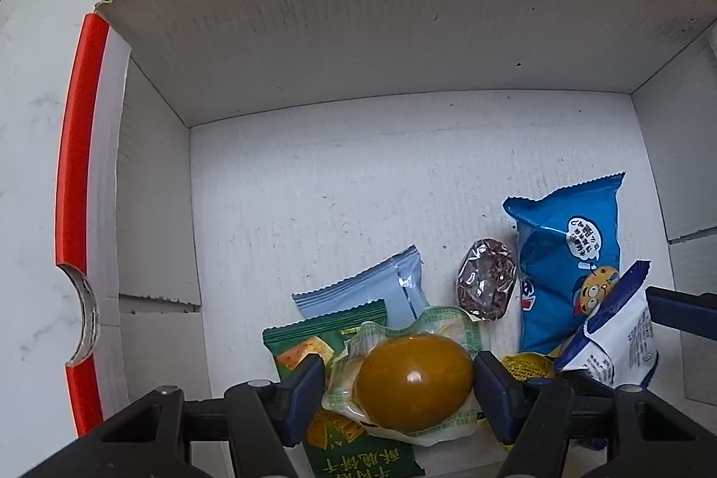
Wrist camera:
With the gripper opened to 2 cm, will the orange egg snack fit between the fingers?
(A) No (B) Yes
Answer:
A
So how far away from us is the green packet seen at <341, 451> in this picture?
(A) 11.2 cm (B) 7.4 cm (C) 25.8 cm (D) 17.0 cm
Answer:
D
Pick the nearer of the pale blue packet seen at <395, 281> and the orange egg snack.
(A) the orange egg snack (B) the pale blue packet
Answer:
A
